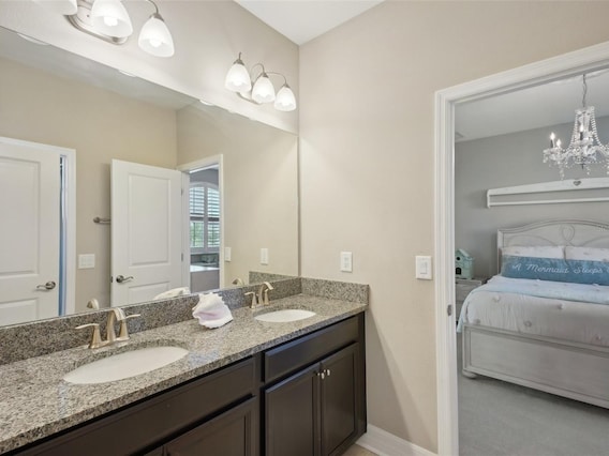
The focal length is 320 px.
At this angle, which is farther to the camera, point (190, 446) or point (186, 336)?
point (186, 336)

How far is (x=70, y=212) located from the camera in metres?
1.28

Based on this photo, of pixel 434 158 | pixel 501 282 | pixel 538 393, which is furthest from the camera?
pixel 501 282

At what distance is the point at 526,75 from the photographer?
4.97 feet

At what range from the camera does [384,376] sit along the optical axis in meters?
1.96

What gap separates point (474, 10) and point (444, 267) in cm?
134

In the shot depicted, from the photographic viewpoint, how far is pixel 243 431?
4.06 ft

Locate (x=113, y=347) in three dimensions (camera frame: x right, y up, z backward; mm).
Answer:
(-770, -480, -1235)

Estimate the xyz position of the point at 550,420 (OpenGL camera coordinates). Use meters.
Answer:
(1.76, -1.38, -2.34)

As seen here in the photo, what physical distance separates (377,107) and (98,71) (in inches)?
59.6

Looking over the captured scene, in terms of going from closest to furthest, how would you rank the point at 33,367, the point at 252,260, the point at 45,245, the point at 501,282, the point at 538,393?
the point at 33,367, the point at 45,245, the point at 252,260, the point at 538,393, the point at 501,282

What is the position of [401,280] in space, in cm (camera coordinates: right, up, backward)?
(57, -31, -190)

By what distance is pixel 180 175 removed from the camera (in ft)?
5.59

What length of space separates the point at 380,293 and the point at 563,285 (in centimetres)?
278

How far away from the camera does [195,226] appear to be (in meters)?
1.84

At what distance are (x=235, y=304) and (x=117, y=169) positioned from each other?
99 cm

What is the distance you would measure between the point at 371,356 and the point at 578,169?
161 inches

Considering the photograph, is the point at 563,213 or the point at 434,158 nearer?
the point at 434,158

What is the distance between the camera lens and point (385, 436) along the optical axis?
1.94 metres

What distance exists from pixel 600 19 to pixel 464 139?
3910 millimetres

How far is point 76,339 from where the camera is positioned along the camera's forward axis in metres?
1.23

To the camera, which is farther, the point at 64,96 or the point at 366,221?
the point at 366,221

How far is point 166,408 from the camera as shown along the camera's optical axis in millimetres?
979
